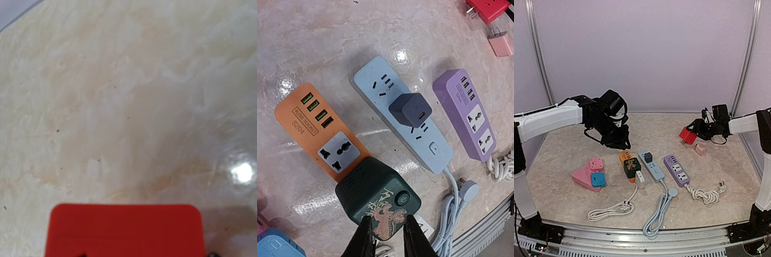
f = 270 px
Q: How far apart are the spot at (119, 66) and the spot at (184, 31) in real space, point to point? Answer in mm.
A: It's about 57 millimetres.
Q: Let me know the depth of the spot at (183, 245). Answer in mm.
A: 75 millimetres.
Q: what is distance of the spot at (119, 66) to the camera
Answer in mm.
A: I'd say 204 millimetres.
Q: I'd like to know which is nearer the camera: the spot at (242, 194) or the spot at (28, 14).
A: The spot at (242, 194) is nearer the lens.
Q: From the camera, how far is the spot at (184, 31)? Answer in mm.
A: Roughly 172 millimetres.
